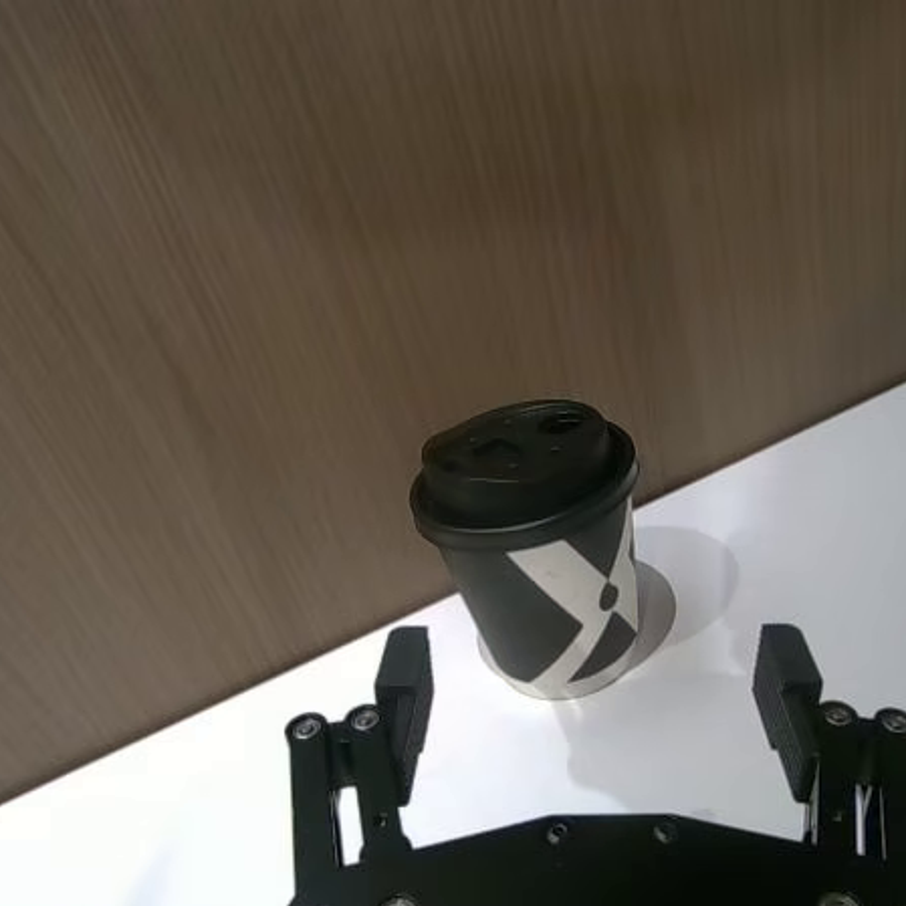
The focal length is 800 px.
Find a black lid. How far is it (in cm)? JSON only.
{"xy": [519, 475], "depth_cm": 27.2}
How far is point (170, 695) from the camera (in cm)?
36.2
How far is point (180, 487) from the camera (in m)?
0.330
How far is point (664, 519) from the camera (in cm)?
42.0
